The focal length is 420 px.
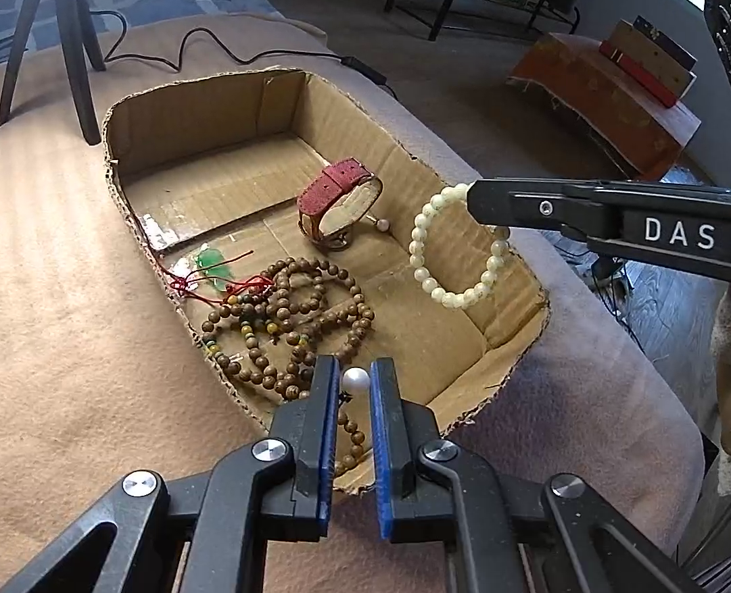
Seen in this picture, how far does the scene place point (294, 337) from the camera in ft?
0.731

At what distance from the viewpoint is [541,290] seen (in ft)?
0.746

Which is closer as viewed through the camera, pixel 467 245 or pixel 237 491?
pixel 237 491

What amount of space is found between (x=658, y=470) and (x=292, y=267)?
32.6cm

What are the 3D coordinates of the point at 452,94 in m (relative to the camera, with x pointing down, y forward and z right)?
(-0.670, 1.254, 0.297)

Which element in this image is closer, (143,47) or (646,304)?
(143,47)

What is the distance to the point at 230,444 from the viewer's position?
0.625 ft

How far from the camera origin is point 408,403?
10.1cm

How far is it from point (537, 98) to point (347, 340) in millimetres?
1578

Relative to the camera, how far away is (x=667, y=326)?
0.924m

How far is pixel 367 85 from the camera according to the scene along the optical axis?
452mm

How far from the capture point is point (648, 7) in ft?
5.931

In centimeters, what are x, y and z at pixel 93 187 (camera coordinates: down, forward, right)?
(-7.6, 24.7, -19.7)

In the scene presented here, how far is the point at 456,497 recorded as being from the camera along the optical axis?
0.069 metres

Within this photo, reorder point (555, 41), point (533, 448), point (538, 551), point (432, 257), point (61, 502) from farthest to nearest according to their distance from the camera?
point (555, 41) > point (432, 257) > point (533, 448) > point (61, 502) > point (538, 551)

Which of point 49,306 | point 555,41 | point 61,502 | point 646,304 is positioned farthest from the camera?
point 555,41

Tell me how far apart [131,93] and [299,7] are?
4.851ft

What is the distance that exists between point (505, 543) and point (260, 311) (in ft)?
0.608

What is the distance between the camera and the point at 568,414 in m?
0.260

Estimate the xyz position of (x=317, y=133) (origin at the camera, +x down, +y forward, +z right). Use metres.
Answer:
(-0.130, 0.312, -0.038)

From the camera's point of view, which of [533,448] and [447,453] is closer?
[447,453]

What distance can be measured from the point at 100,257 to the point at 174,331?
0.073 meters
